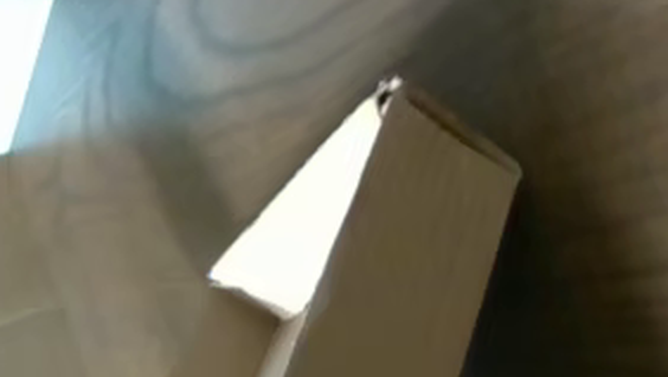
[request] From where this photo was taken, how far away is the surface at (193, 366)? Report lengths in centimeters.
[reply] 33.3 centimeters.
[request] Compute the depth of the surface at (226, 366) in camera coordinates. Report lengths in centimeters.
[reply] 33.6 centimeters.
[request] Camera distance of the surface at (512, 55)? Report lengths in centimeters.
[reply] 18.4 centimeters.
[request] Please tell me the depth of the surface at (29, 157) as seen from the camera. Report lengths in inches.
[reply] 34.6 inches.
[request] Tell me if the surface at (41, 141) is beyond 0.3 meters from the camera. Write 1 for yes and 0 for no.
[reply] 1
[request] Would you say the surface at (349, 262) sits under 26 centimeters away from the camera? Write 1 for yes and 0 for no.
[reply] 1
